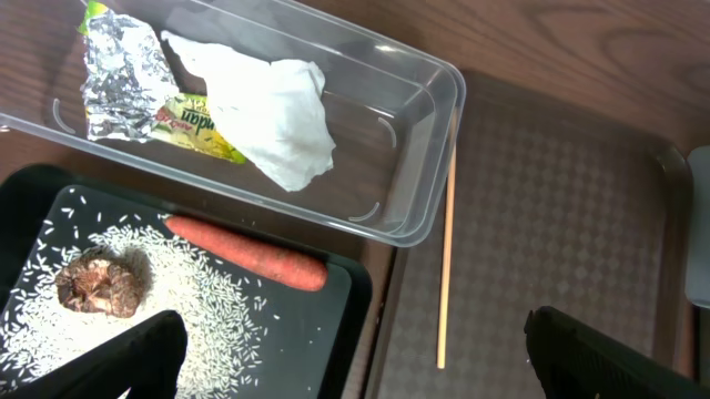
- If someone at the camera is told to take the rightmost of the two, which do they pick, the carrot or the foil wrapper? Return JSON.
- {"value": "the carrot"}
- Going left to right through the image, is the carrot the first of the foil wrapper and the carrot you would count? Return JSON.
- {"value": "no"}
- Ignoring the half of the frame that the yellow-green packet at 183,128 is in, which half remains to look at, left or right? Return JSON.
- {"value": "right"}
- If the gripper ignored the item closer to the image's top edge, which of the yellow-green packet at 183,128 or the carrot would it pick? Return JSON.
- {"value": "the carrot"}
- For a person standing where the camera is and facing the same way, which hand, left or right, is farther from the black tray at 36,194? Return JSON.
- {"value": "right"}
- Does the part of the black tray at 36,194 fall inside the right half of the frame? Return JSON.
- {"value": "no"}
